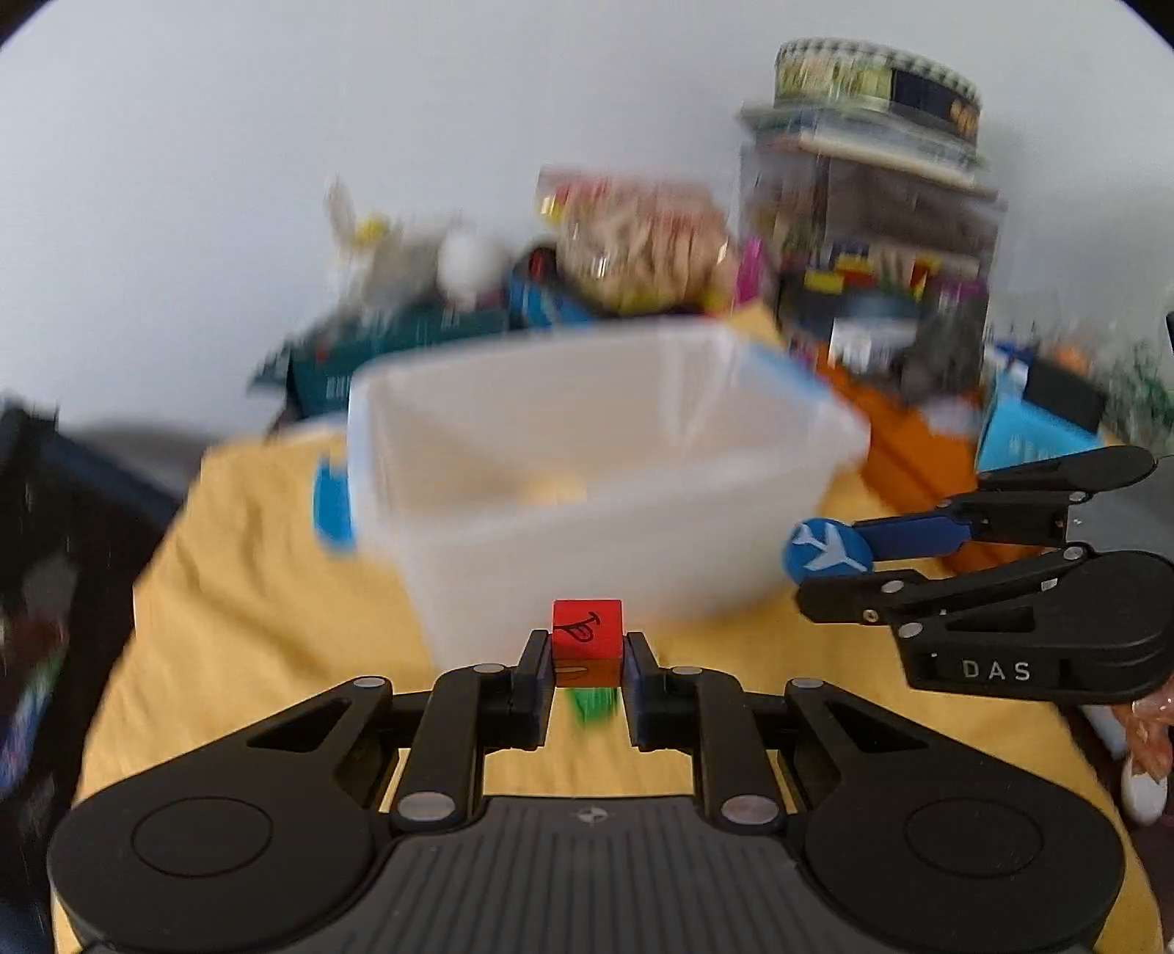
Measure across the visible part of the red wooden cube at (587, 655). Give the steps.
Actual size ≈ 2.3 cm
Edge pixels: (587, 600), (587, 688)
Size in pixels = 688 - 600 = 88 px
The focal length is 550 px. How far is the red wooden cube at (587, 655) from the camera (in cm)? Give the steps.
Distance = focal length · actual size / size in pixels = 550 · 2.3 / 88 = 14.4 cm
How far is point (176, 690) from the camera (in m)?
0.260
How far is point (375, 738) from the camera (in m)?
0.081
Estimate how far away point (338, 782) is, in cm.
6.4
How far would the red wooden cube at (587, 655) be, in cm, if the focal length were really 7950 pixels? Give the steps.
Distance = focal length · actual size / size in pixels = 7950 · 2.3 / 88 = 207.8 cm
